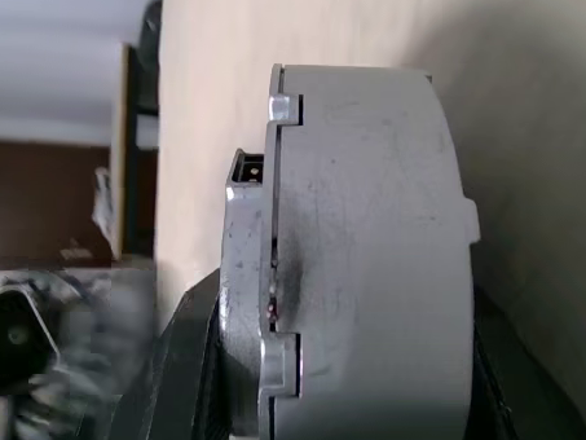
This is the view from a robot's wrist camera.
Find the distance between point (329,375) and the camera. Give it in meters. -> about 0.064 metres
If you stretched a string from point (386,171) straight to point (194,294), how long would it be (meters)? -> about 0.037 metres
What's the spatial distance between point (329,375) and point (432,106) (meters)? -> about 0.043 metres
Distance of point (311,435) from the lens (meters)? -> about 0.066 metres
